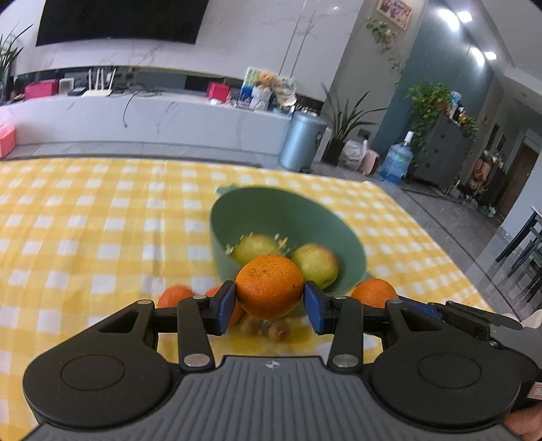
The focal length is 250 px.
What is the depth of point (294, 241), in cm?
38.8
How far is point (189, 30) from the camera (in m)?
1.20
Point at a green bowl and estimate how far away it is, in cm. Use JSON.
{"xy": [264, 210], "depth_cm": 36.7}
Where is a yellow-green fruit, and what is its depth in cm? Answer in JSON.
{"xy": [317, 262], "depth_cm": 30.6}
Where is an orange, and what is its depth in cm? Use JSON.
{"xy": [270, 282], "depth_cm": 13.5}
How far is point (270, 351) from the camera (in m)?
0.24
